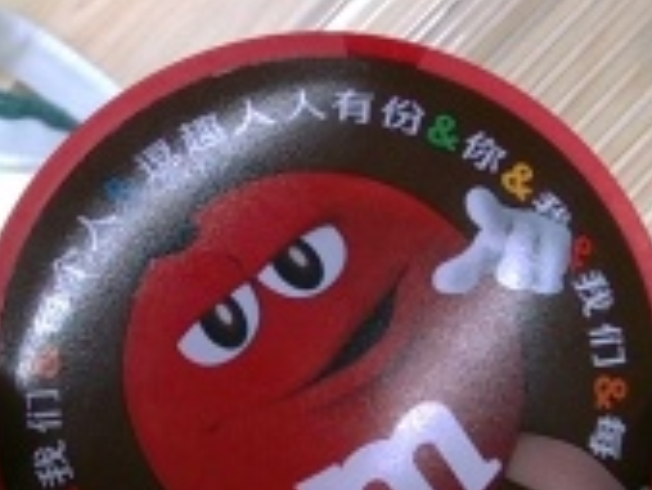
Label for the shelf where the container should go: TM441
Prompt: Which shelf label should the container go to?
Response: The container should go to the shelf labelled TM441.

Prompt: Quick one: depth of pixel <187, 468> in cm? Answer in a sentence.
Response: From the lens, pixel <187, 468> is about 6.5 cm away.

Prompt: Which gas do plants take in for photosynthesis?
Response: Carbon dioxide

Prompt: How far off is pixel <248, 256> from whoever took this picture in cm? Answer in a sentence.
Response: The z-distance from the camera to pixel <248, 256> is 6.8 cm.

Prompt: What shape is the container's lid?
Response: The lid is round.

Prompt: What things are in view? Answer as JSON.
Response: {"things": ["round container with a red rim and a cartoon candy character", "light striped surface", "whitish object with a dark green mark"]}

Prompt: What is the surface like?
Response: Light beige with fine stripes

